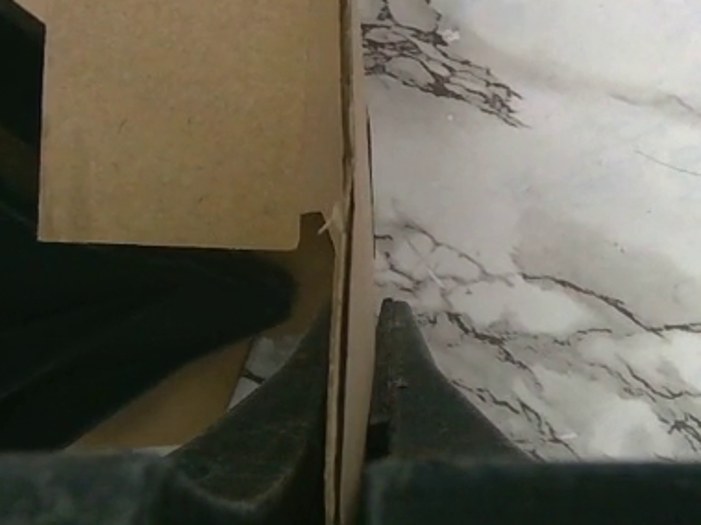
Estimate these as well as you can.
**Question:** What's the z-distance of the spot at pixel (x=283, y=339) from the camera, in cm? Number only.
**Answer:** 20.9

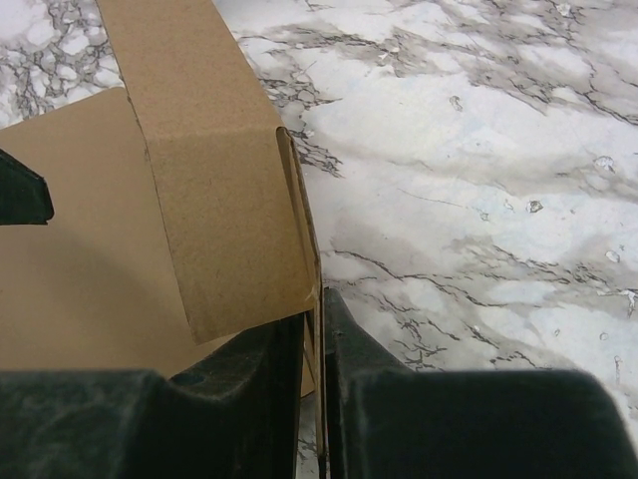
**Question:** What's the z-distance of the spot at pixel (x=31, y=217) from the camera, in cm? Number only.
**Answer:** 12.5

